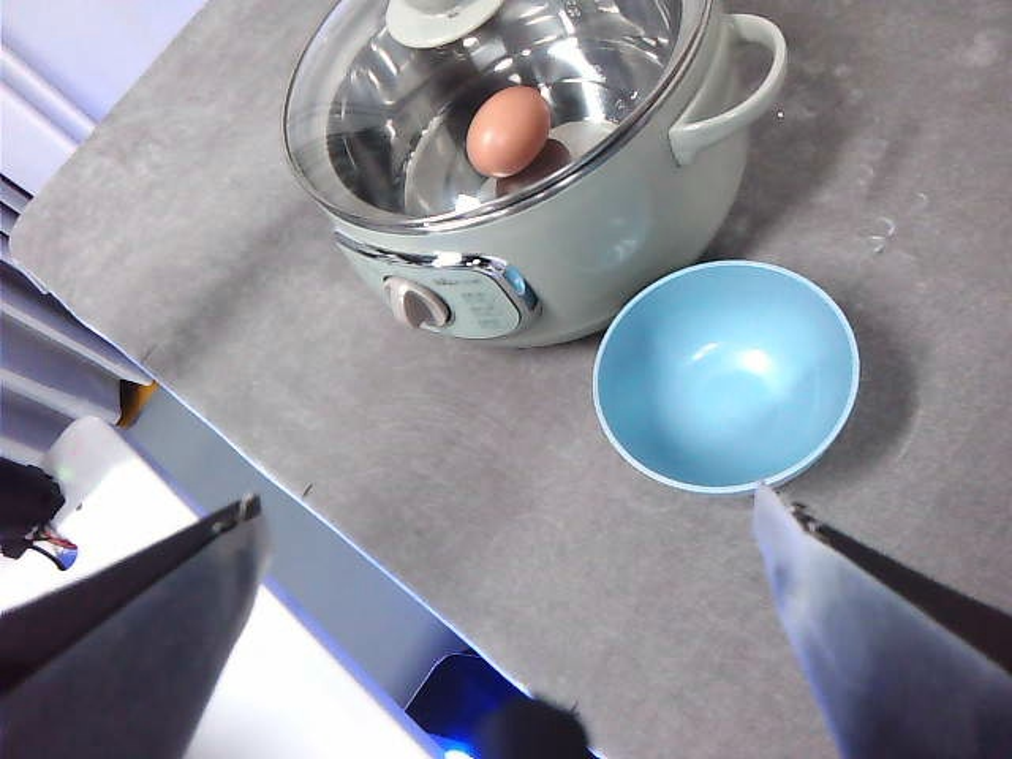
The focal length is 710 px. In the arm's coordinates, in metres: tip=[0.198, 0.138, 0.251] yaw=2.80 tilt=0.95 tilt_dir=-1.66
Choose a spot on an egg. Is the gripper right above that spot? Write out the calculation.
Egg: pixel (509, 130)
Where the gripper would land: (685, 691)
Error right in the image ≈ -0.056 m
Error up in the image ≈ 0.294 m
Image right, in the arm's axes = (cos(yaw), sin(yaw)) = (cos(2.80), sin(2.80)) = (-0.942, 0.335)
Image up, in the arm's axes = (-sin(yaw), cos(yaw)) = (-0.335, -0.942)
Move = error right × image right + error up × image up = -0.056 × (-0.942, 0.335) + 0.294 × (-0.335, -0.942) = (-0.046, -0.296) m
New position = tip + move = (0.198, 0.138) + (-0.046, -0.296) = (0.152, -0.158) m
Distance to move = √((-0.046)² + (-0.296)²) = 0.300 m
Lined up (within 0.02 m)? 0.300 ≥ 0.02, so no
